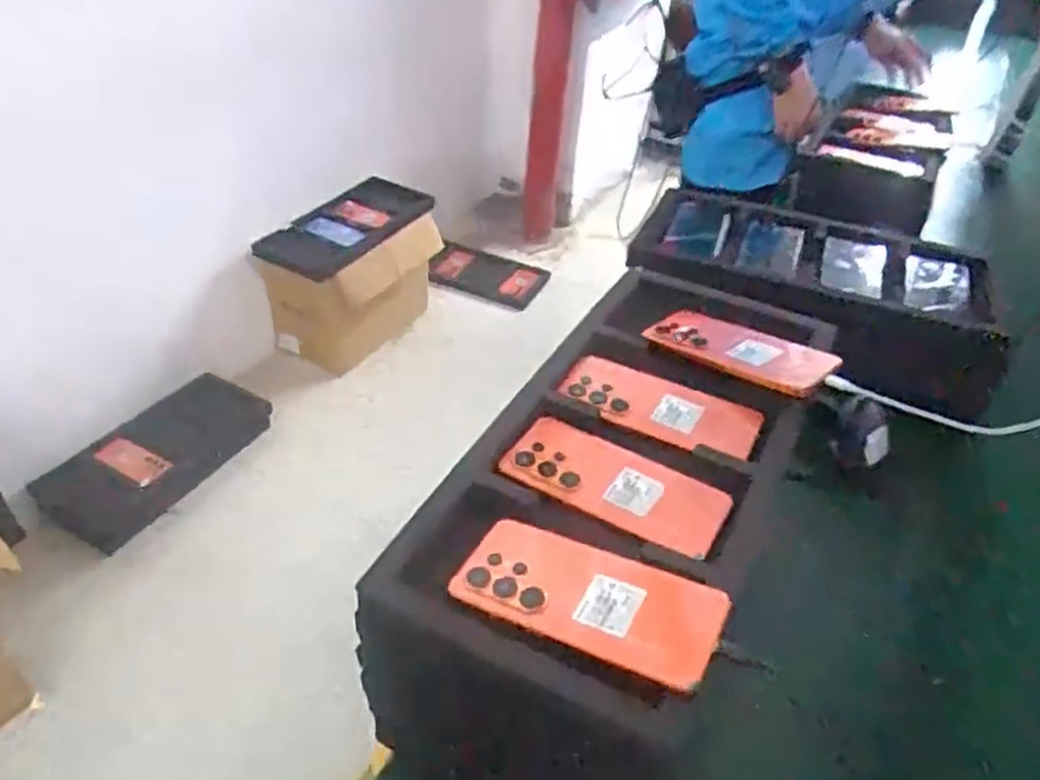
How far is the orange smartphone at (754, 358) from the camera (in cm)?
71.3
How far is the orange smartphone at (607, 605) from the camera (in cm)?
49.3
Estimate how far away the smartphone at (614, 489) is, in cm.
58.7
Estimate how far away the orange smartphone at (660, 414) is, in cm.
65.8
